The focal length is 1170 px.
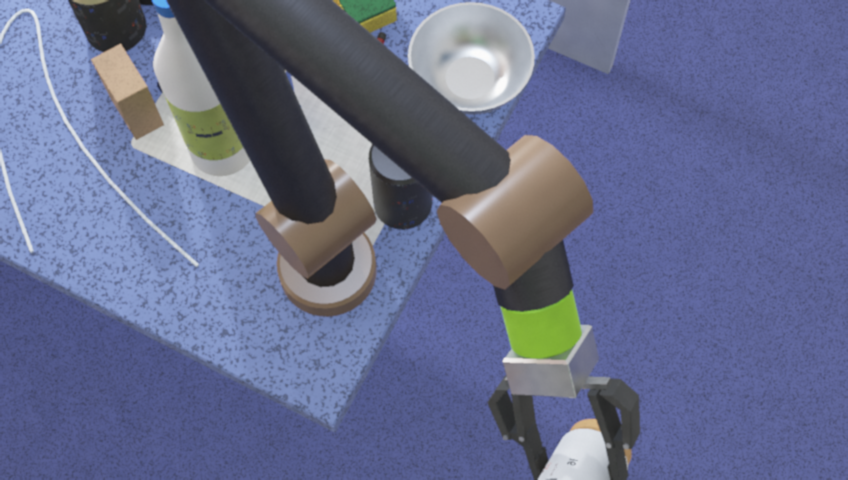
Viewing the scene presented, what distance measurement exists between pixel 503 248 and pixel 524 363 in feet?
0.396

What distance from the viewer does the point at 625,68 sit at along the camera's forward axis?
208.4 centimetres

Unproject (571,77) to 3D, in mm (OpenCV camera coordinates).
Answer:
(262, -289, 2078)

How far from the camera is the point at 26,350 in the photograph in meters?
1.887

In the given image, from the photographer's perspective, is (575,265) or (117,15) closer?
(117,15)

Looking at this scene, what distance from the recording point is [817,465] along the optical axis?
1.805 meters

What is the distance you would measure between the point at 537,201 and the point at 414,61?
1.732 ft

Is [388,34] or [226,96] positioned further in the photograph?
[388,34]

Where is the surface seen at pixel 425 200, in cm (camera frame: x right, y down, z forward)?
(0.2, -4.2, 125.5)

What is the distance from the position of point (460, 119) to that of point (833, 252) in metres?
1.266

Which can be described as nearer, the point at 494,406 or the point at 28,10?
the point at 494,406

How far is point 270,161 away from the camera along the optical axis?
3.395ft

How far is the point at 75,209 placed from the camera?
131.5 centimetres

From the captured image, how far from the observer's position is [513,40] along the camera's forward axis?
136.1 cm

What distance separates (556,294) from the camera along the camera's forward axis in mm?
889

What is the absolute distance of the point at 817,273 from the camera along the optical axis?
1.929 metres

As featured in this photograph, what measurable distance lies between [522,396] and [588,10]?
3.680ft
